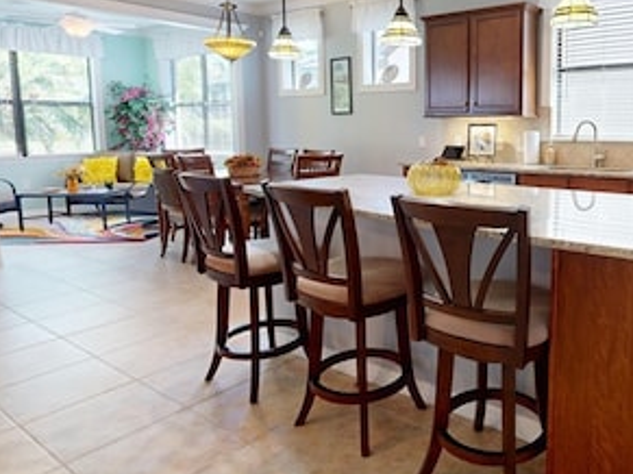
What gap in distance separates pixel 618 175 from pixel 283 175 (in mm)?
3448

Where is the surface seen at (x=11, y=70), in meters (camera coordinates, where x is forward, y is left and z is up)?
(8.84, 4.07, 2.43)

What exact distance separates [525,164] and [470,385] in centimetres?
253

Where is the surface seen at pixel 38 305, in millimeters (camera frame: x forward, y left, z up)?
(4440, 1784, -421)

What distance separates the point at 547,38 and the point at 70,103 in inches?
299

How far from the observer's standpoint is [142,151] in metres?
9.43

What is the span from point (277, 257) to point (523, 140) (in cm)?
276

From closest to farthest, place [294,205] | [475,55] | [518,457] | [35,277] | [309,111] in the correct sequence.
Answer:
[518,457], [294,205], [475,55], [35,277], [309,111]

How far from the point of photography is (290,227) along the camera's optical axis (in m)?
2.44

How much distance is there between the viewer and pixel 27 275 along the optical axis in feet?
17.6

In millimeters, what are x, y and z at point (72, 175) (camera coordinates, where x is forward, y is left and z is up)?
(8117, 2979, 885)

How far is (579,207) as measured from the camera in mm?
1982

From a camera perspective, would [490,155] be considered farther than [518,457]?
Yes

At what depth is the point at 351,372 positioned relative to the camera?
2889 mm

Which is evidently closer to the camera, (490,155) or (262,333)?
(262,333)

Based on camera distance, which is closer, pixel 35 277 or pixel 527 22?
pixel 527 22

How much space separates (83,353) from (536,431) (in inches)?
97.7

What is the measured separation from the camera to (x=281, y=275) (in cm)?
259

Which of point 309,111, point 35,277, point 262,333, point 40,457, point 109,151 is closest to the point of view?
point 40,457

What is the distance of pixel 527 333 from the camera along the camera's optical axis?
154 centimetres

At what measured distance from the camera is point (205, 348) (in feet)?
11.0

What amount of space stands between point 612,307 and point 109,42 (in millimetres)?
9716

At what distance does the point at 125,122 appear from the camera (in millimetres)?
9455
